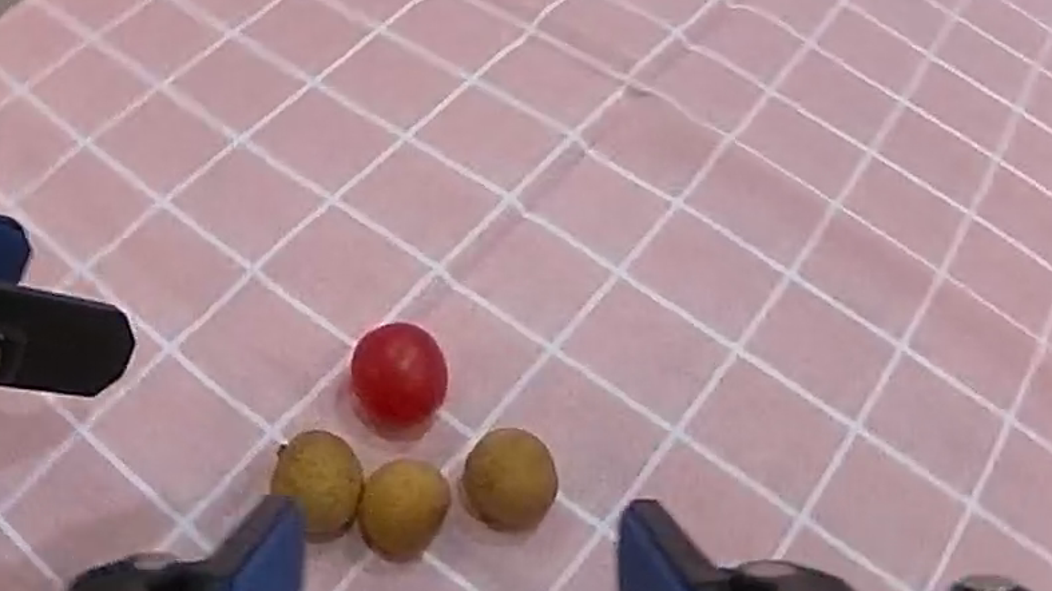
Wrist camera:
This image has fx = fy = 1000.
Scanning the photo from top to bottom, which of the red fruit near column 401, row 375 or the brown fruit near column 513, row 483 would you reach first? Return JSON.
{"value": "the red fruit"}
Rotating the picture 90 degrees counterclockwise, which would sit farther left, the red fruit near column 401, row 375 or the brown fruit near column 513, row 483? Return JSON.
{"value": "the red fruit"}
